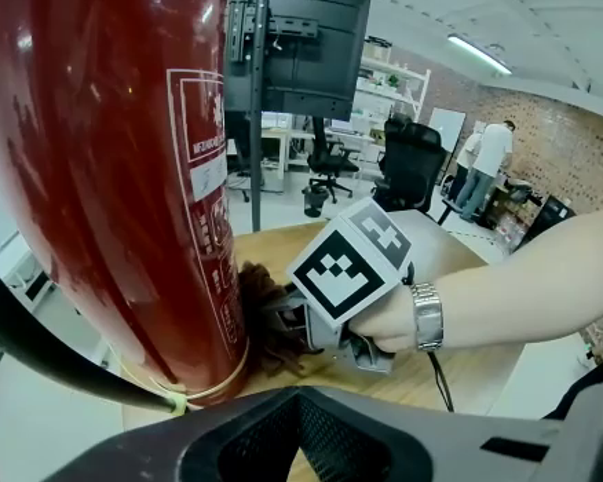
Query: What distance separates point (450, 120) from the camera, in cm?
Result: 365.8 cm or so.
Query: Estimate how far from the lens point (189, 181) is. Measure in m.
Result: Depth: 0.084 m.
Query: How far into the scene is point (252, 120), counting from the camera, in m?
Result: Roughly 0.849 m.
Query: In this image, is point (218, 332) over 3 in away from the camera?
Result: Yes.
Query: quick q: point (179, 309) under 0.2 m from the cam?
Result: Yes.
